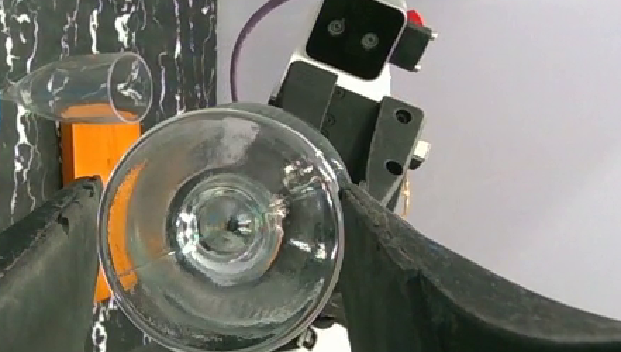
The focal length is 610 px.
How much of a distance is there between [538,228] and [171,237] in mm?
779

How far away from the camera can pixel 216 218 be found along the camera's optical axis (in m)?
0.135

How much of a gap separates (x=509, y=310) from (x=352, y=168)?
0.198 m

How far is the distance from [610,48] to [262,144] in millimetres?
781

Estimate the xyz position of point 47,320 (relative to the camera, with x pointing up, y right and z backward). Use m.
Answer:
(-0.023, -0.041, -0.093)

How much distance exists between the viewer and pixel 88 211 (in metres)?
0.121

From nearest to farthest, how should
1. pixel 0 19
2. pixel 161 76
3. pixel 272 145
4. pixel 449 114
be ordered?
pixel 272 145
pixel 0 19
pixel 161 76
pixel 449 114

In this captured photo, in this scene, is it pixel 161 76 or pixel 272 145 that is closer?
pixel 272 145

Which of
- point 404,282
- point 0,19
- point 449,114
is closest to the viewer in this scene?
point 404,282

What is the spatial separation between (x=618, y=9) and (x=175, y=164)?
805mm

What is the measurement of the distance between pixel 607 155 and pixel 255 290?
77.1 cm

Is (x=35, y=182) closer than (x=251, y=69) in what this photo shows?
Yes

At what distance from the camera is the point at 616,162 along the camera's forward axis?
806 mm

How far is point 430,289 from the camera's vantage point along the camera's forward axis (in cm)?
8.6

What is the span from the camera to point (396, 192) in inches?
10.38

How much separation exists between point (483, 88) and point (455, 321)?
82.0cm

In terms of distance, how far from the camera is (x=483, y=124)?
0.856 metres

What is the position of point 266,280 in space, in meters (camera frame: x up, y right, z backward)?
(-0.023, -0.010, -0.138)

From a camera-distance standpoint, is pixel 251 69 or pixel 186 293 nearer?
pixel 186 293

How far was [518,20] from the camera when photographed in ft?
2.734

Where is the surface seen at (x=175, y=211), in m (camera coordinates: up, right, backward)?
(-0.008, -0.030, -0.133)

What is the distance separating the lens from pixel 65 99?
432mm

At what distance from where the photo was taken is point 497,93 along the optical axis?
848mm
